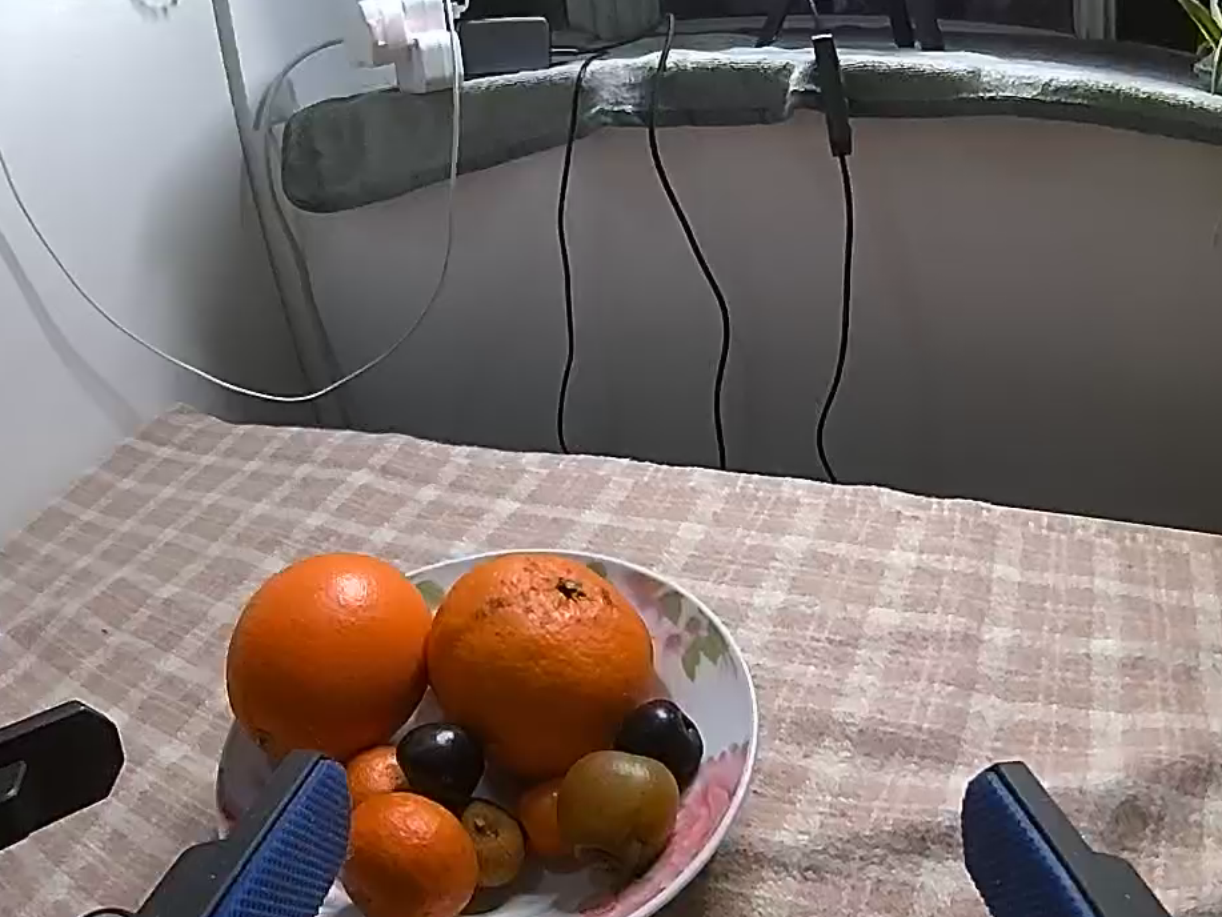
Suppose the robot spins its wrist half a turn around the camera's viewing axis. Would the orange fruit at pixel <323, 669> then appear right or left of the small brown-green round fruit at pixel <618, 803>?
right
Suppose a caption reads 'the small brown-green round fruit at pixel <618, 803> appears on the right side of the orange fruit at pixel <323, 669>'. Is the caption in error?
no
